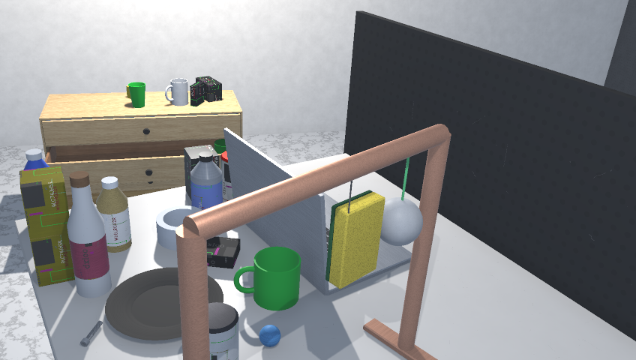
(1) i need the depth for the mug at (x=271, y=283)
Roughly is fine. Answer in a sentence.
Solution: The distance from the camera to the mug at (x=271, y=283) is 1002 mm.
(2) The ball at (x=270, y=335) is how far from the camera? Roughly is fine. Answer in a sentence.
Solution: The camera's distance to the ball at (x=270, y=335) comes out to 926 mm.
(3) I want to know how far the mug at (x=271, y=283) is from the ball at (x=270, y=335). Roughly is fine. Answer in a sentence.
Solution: A string stretched from the mug at (x=271, y=283) to the ball at (x=270, y=335) would measure 103 mm.
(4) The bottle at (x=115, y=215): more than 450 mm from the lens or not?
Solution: Yes
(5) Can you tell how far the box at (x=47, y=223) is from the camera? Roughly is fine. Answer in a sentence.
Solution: By my estimate, the box at (x=47, y=223) is 1003 mm from the camera.
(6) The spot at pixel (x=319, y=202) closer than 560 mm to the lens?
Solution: No
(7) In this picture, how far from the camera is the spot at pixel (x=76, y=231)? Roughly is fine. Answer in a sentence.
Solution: The photo places the spot at pixel (x=76, y=231) at a depth of 967 mm.
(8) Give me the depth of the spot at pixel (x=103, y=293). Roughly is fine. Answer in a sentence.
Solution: The spot at pixel (x=103, y=293) is at a depth of 1036 mm.
